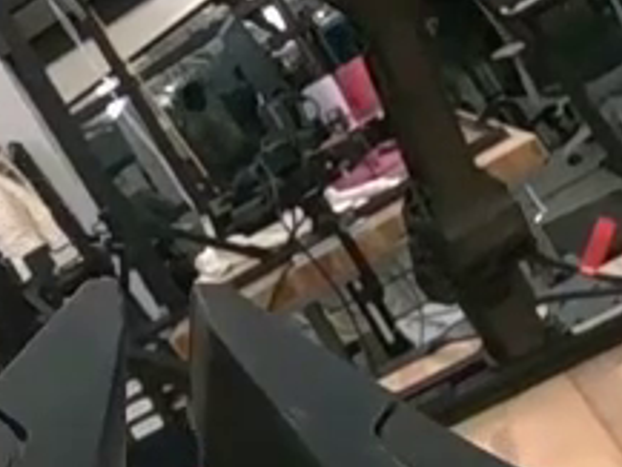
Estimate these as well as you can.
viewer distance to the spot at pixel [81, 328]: 9.0 cm.
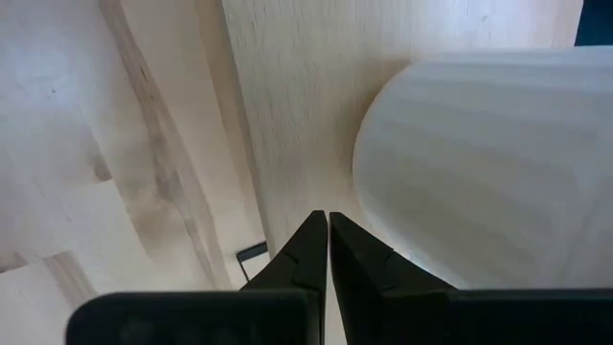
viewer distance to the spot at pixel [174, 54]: 22.3 cm.
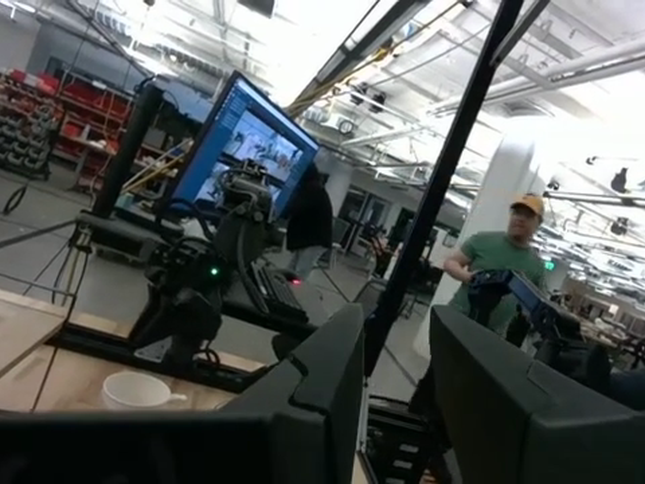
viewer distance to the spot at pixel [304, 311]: 111.4 cm.
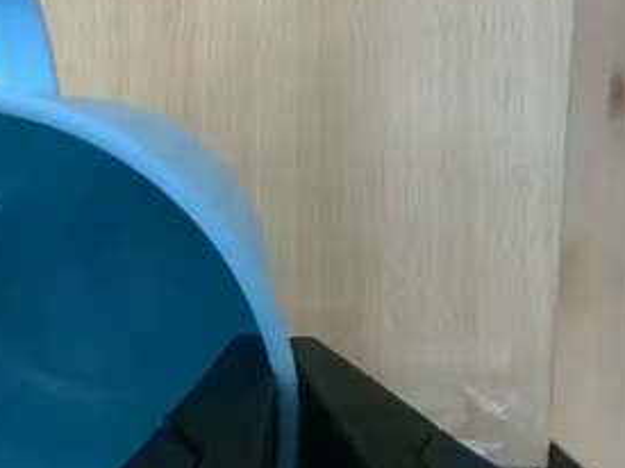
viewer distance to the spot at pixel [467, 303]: 22.3 cm.
